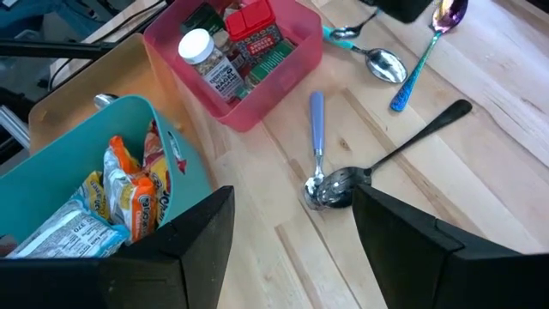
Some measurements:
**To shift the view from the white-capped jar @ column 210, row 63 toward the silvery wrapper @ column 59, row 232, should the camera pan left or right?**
left

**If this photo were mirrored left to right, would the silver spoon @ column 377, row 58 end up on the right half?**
no

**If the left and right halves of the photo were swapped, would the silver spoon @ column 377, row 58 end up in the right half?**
no

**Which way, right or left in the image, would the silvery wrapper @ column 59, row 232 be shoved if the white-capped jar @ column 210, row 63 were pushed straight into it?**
left

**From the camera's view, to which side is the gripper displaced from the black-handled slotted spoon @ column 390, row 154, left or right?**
left

